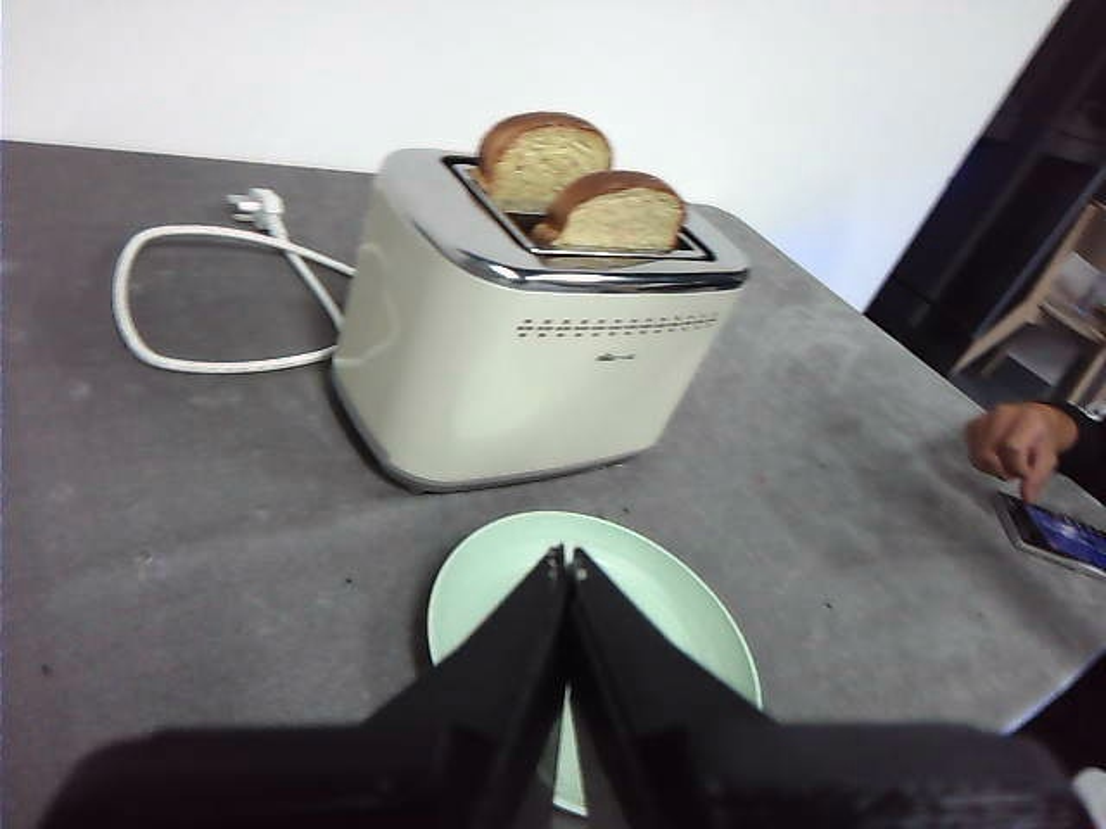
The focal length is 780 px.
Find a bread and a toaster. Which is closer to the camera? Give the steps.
Bread: at (536, 151), depth ≈ 49.5 cm
Toaster: at (502, 358), depth ≈ 44.9 cm
Comparison: 44.9 < 49.5
Closer to the camera: toaster
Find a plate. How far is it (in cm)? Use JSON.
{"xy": [493, 560], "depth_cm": 48.2}
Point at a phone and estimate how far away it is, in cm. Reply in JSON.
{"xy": [1039, 531], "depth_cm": 77.4}
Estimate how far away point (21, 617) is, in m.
0.370
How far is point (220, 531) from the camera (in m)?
0.446
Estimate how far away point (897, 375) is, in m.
0.971
